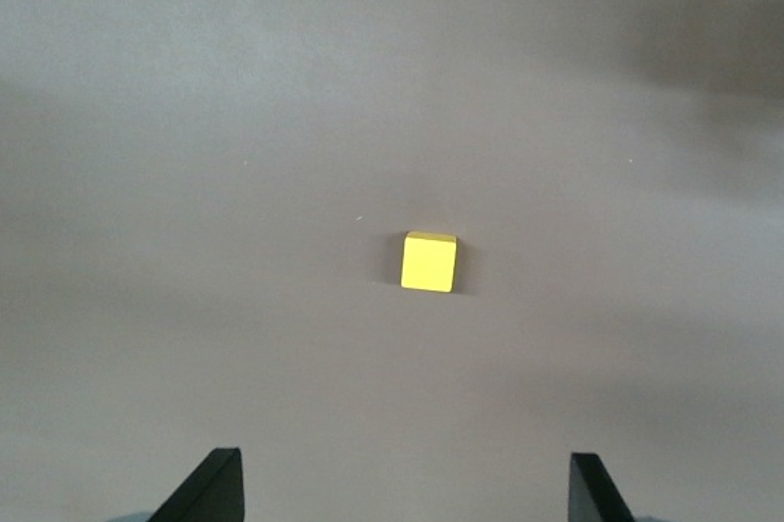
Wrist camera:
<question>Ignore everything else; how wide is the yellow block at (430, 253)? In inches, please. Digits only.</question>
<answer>1.9</answer>
